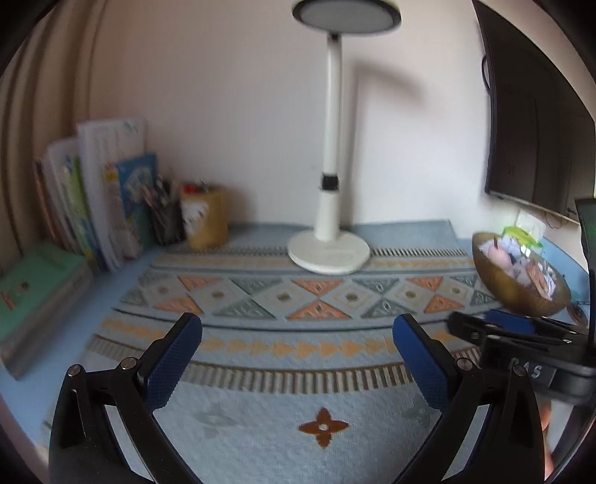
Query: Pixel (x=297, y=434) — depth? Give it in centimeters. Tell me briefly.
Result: From the viewpoint of this photo, pixel (x=297, y=434) is 14.9 cm away.
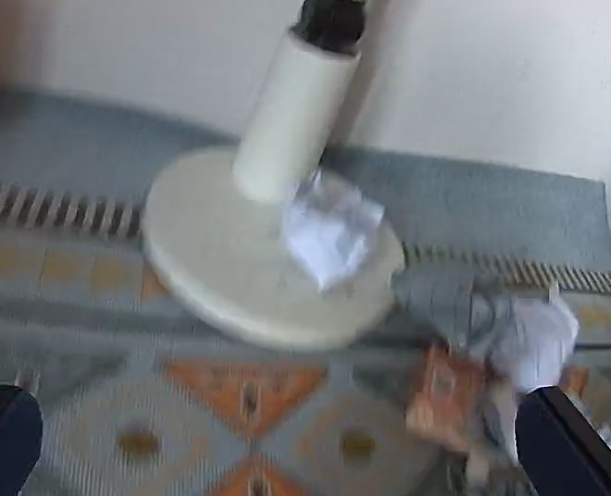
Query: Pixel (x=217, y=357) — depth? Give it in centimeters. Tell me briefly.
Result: From the viewpoint of this photo, pixel (x=217, y=357) is 26.0 cm away.
